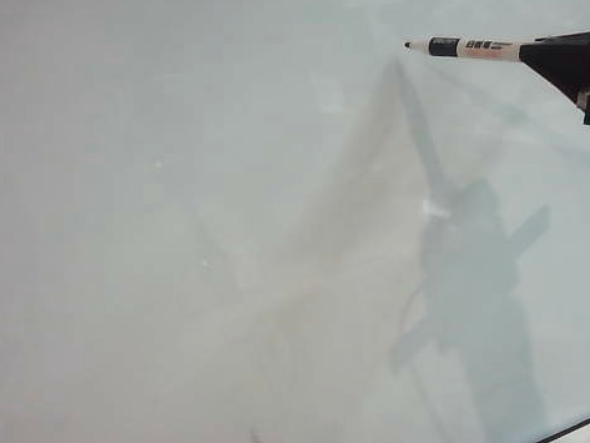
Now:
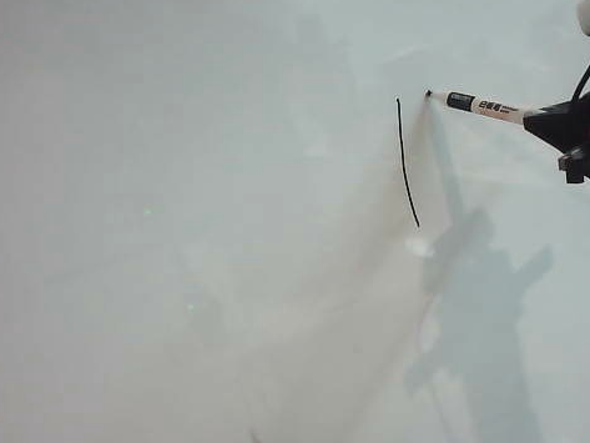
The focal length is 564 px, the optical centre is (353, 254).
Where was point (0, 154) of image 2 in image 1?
[4, 95]
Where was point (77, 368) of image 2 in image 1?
[88, 320]
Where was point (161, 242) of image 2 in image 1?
[172, 192]
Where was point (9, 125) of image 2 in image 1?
[13, 65]
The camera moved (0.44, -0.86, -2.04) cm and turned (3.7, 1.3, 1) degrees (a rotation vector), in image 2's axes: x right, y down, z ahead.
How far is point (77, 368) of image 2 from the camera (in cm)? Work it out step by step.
Same point in image 1: (88, 320)
Lens distortion: small
Corrected for the turn = (88, 320) rotated by (-3.7, -1.3, -1) degrees = (71, 363)
Disparity in x = 71 − 77 = -6 px, too small to triangulate
Depth by eye ≈ 51.9 cm
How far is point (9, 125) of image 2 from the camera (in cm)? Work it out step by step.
Same point in image 1: (13, 65)
Lens distortion: small
Corrected for the turn = (13, 65) rotated by (-3.7, -1.3, -1) degrees = (-1, 108)
Disparity in y = 108 − 125 = -17 px
Pixels from centre = 108 − 254 = -146 px
Depth = (focal length × move down − pixels from centre × move ahead) / disparity = (564 × (-0.86) − (-146) × (-2.04)) / (-17) = (-485.04 − 297.84) / (-17) = -782.88 / (-17) = 46.1 cm
